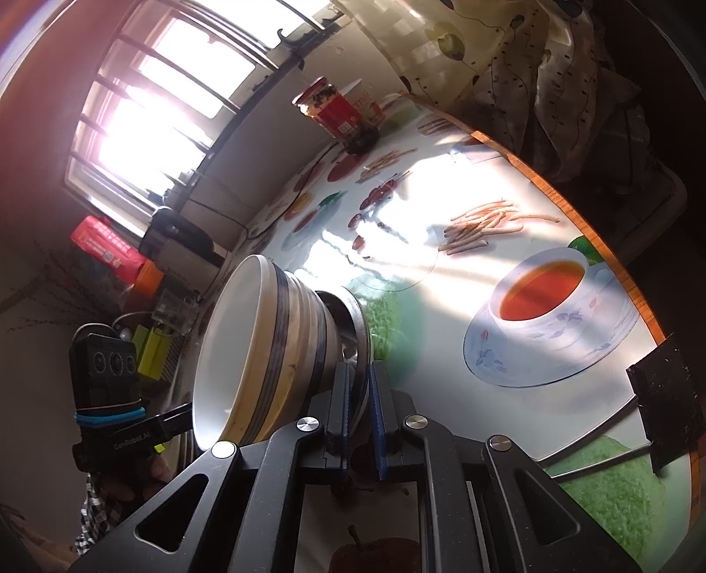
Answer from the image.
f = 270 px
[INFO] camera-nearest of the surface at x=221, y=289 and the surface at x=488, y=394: the surface at x=488, y=394
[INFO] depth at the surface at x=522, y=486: 0.05 m
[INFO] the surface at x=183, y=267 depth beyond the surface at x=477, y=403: 0.45 m
